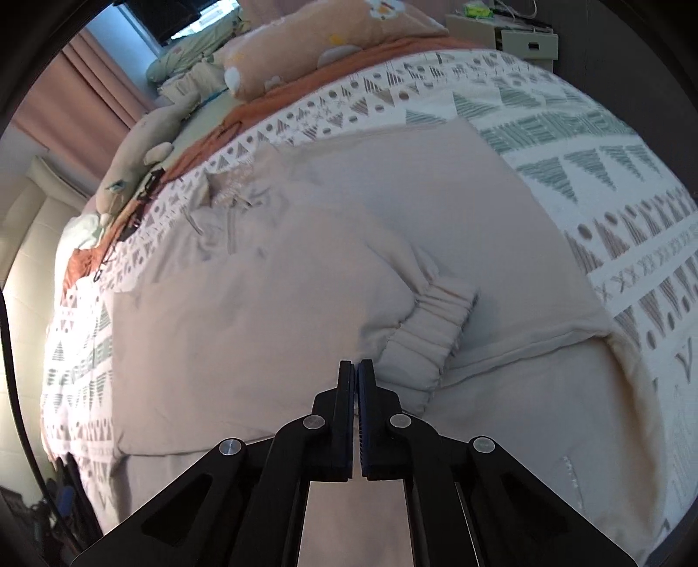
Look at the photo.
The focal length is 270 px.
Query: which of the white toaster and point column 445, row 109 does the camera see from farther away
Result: not found
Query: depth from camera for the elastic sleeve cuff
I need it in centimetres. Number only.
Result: 15.6
